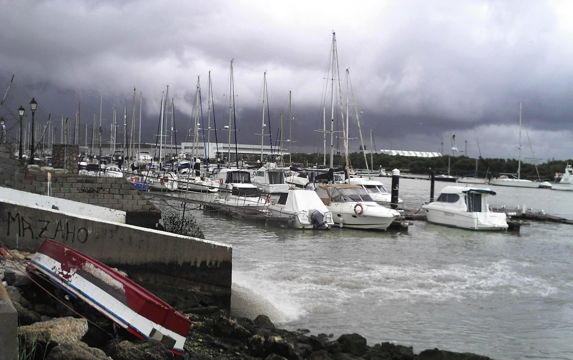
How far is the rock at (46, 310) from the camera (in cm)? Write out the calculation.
Edge pixels: (34, 309), (58, 312)
Real size ≈ 34.9 cm
Size in pixels = sqrt((58 - 34)^2 + (312 - 309)^2) = 24 px
Focal length ≈ 440 px
Distance from the camera = focal length * real size / size in pixels = 440 * 34.9 / 24 = 639.8 cm
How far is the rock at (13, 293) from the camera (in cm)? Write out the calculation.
Edge pixels: (8, 285), (19, 302)
Real size ≈ 28.4 cm
Size in pixels = sqrt((19 - 8)^2 + (302 - 285)^2) = 20 px
Distance from the camera = focal length * real size / size in pixels = 440 * 28.4 / 20 = 624.8 cm
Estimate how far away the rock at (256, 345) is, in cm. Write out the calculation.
Edge pixels: (256, 334), (256, 356)
Real size ≈ 35.9 cm
Size in pixels = 356 - 334 = 22 px
Distance from the camera = focal length * real size / size in pixels = 440 * 35.9 / 22 = 718.0 cm
